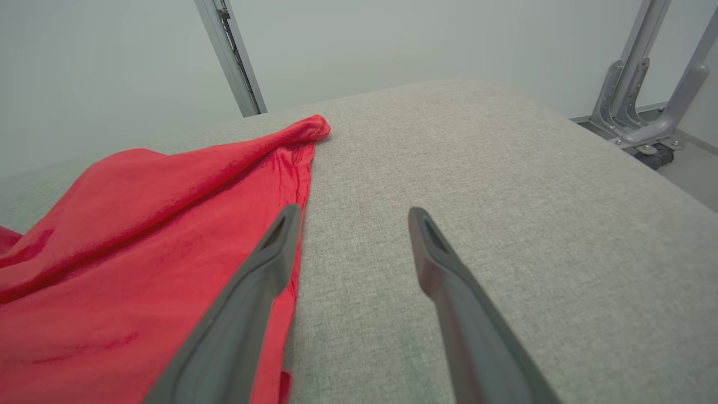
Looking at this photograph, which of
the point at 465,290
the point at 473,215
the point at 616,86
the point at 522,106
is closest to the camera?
the point at 465,290

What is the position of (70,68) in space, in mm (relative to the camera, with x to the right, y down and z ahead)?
(-620, -284, 560)

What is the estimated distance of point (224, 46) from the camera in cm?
59.3

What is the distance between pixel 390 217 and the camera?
0.201 meters

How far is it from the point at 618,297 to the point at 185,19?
76.3 cm

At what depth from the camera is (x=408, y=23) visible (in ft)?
2.000

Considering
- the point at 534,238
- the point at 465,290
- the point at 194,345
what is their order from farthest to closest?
the point at 534,238 → the point at 465,290 → the point at 194,345

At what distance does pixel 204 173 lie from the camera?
227 mm

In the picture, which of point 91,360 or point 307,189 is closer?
point 91,360

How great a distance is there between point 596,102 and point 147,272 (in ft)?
3.631

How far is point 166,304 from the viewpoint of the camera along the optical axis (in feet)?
0.515

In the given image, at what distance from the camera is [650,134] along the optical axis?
66.9 cm

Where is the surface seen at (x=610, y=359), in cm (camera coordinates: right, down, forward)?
(11.6, 7.3, 11.9)

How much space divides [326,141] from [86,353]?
241 millimetres

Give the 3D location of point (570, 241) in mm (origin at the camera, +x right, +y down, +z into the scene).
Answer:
(133, 26, 168)

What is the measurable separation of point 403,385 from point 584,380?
0.263ft

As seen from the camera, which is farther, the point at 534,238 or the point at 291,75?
the point at 291,75

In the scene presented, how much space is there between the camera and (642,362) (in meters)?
0.116

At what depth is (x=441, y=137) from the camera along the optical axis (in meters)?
0.274

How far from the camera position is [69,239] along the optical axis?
18.1 centimetres

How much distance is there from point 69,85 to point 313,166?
2.346ft

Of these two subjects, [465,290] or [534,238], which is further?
[534,238]

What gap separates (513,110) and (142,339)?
0.382m
